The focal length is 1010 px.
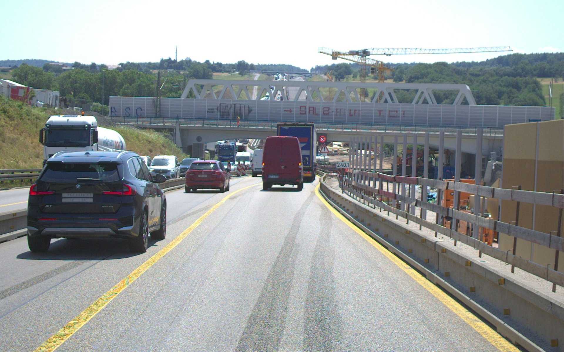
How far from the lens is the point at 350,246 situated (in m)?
17.9

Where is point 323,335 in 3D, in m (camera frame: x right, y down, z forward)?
(0.38, 1.42, 8.81)

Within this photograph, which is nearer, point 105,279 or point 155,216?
point 105,279

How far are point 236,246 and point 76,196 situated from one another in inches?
154

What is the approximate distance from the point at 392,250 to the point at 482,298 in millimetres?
7151

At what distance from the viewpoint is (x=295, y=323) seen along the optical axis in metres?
9.37

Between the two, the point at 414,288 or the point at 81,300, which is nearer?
the point at 81,300

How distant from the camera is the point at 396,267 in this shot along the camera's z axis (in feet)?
47.8

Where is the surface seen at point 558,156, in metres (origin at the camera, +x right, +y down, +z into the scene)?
(8.71, -0.50, 31.44)

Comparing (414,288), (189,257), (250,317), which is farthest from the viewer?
(189,257)

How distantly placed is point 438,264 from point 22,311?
18.3ft

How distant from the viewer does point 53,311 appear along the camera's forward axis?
10027 millimetres

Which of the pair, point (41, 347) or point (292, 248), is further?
point (292, 248)

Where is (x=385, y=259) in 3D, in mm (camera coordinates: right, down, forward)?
(1634, 1351, 15659)

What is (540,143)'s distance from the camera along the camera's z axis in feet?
111

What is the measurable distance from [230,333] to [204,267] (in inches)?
213

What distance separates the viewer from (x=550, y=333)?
7667mm

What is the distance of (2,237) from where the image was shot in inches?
683

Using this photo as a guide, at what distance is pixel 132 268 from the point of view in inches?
554

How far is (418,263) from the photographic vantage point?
46.6 feet

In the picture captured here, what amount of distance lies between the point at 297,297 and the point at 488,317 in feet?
8.30

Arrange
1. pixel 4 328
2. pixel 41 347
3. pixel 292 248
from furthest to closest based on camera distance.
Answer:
pixel 292 248, pixel 4 328, pixel 41 347

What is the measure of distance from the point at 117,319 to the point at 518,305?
147 inches
